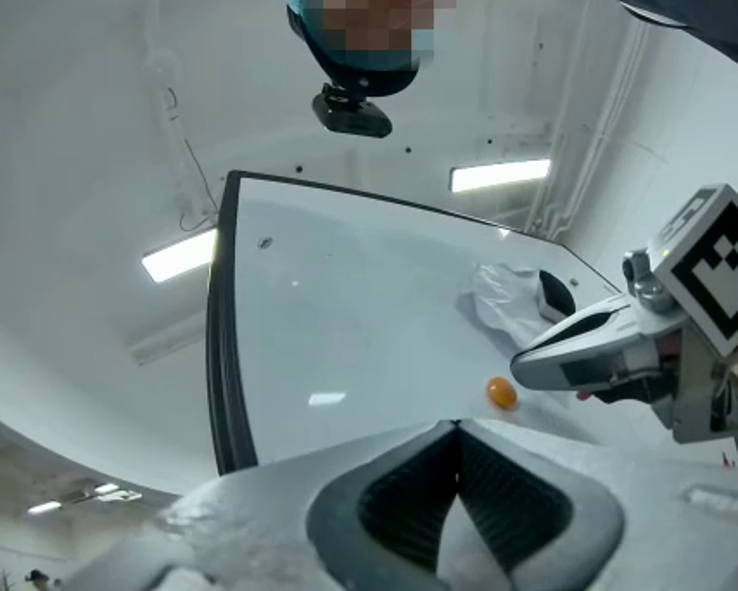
Between point column 384, row 249 and point column 375, row 102, the one more in the foreground is point column 384, row 249.
The actual distance between point column 464, row 185 and point column 564, row 61 is close to 2.5 m.
In camera coordinates, point column 564, row 61 has a depth of 1.9 m.
Point column 450, row 270 lies at a distance from point column 284, row 422 of about 0.3 m.
